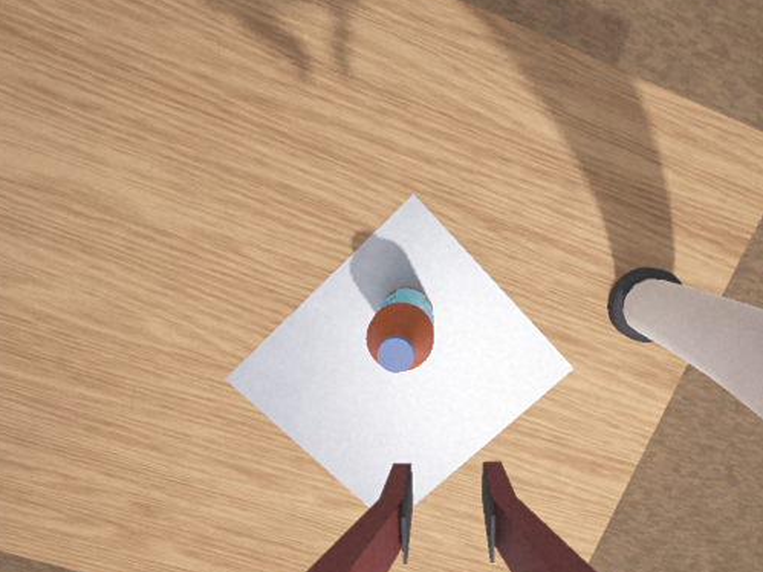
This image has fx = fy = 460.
* **left/right shift for the bottle near column 402, row 328 (cm; count right as positive):** -3.7
* **left/right shift for the surface at column 574, row 282 (cm; use signs: + is right):** 15.8
* **left/right shift for the surface at column 623, row 289 (cm; use signs: + is right):** 21.0
* **left/right shift for the surface at column 461, row 158 (cm; positive means right):** 1.9
* **gripper-frame vertical shift to the surface at column 461, row 158 (cm; count up as positive):** 15.1
* **fingertip approach distance the bottle near column 402, row 328 (cm):** 25.4
